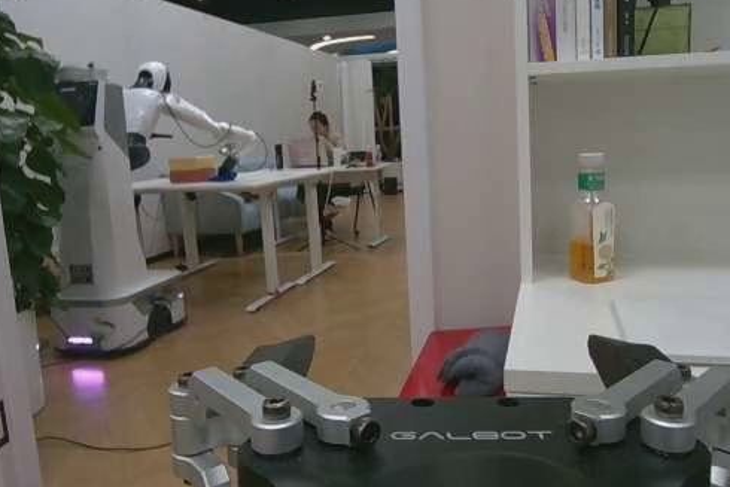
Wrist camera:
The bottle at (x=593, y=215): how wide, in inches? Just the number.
2.5
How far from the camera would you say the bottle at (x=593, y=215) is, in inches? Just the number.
35.2
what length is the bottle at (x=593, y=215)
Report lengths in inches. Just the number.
7.8
